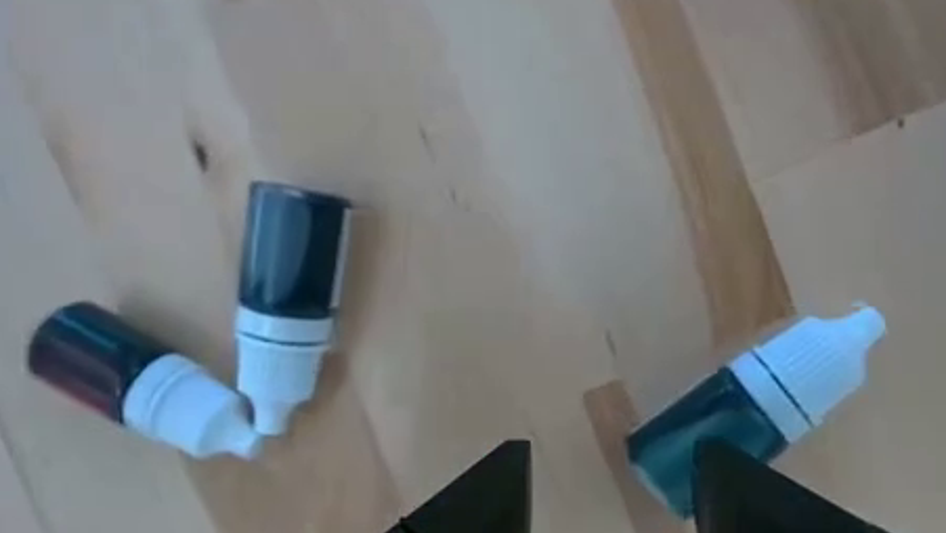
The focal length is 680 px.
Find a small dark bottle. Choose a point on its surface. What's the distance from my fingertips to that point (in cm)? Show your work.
Where the fingertips would meet: at (616, 474), depth ≈ 11.0 cm
Small dark bottle: at (103, 361), depth ≈ 13.3 cm
Ahead = object depth − fingertip depth = 13.3 − 11.0 = 2.3 cm
Right of the fingertips ≈ -9.9 cm
Down from the fingertips ≈ -1.8 cm
Straight-line distance = √(ahead² + right² + down²) = √(2.3² + (-9.9)² + (-1.8)²) = 10.3 cm
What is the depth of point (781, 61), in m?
0.12
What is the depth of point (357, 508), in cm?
14.6
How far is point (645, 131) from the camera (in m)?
0.13
